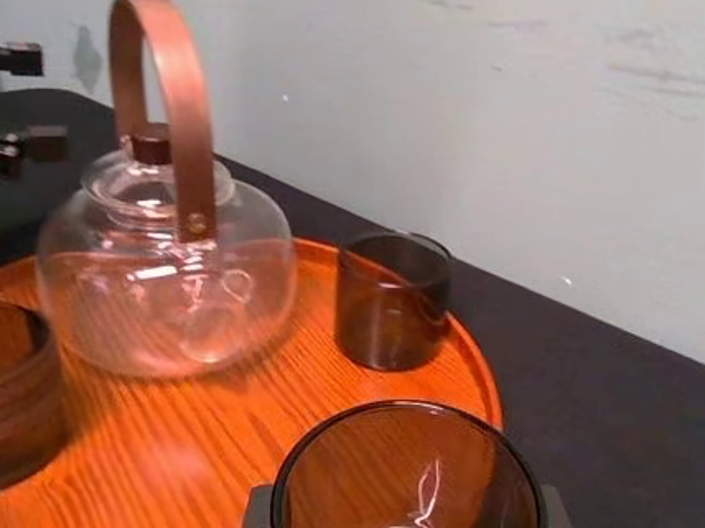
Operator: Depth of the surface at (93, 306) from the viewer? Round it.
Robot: Approximately 13 in.
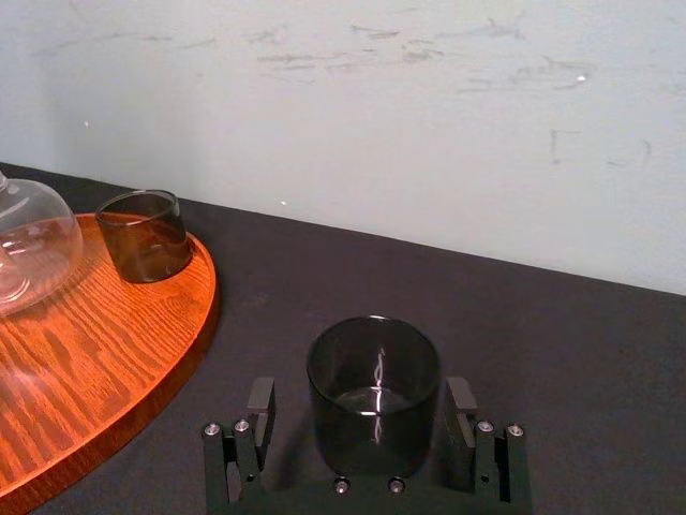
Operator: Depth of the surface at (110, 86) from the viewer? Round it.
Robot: Approximately 20 in.
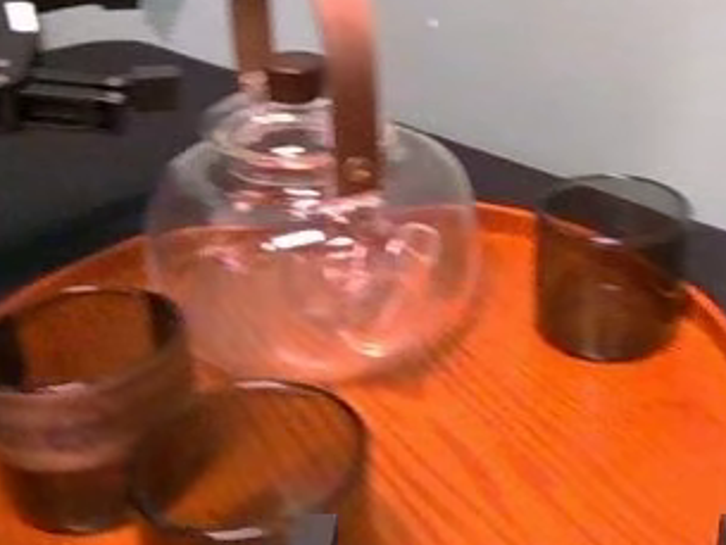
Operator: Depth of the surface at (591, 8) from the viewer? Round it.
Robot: Approximately 21 in.
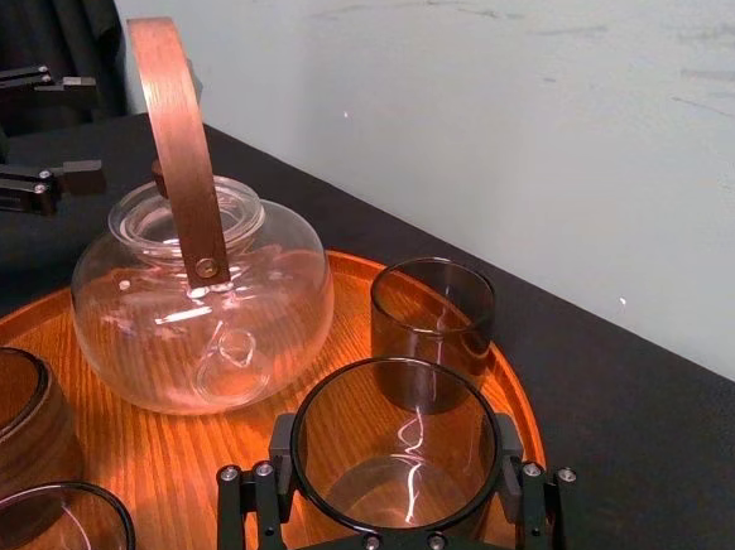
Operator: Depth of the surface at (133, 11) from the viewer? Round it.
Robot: Approximately 31 in.
